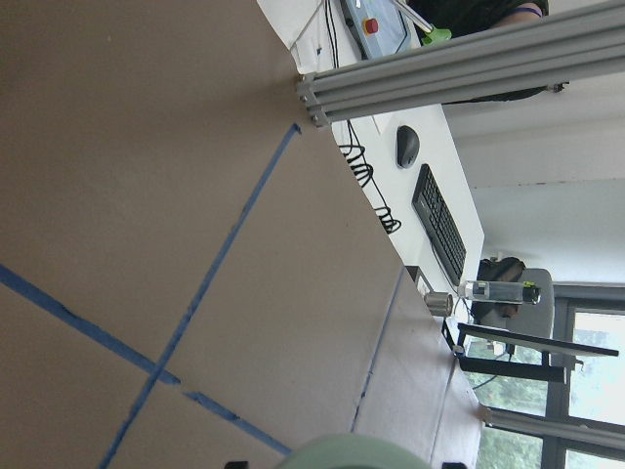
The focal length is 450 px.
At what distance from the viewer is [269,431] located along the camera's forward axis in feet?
1.756

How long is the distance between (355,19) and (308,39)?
153 mm

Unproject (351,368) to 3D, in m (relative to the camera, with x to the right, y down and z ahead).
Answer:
(0.058, 0.202, 0.698)

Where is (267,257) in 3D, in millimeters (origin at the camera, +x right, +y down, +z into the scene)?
(-54, 24, 534)

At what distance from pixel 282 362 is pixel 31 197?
0.339 m

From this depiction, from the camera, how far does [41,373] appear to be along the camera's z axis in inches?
12.81

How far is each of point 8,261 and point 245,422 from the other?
301 millimetres

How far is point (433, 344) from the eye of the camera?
39.75 inches

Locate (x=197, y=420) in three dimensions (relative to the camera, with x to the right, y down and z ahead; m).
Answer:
(-0.113, 0.180, 0.446)

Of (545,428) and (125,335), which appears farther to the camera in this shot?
(545,428)

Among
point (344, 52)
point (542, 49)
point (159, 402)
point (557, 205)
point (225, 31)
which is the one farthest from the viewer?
point (557, 205)

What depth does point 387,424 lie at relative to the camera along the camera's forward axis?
0.808 metres

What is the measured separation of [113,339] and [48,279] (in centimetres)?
7.4

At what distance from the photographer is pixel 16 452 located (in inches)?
12.23

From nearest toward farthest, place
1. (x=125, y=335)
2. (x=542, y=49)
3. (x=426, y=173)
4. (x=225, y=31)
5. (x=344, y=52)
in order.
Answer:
(x=125, y=335)
(x=542, y=49)
(x=225, y=31)
(x=344, y=52)
(x=426, y=173)

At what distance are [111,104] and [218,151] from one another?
4.76 inches

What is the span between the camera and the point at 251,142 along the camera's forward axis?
0.516 meters

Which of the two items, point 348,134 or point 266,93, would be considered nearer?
point 266,93

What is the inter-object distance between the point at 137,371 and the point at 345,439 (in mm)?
309

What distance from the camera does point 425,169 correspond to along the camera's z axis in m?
1.210

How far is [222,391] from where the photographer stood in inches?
18.60

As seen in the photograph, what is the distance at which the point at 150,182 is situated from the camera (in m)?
0.404

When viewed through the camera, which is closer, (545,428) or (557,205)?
(545,428)
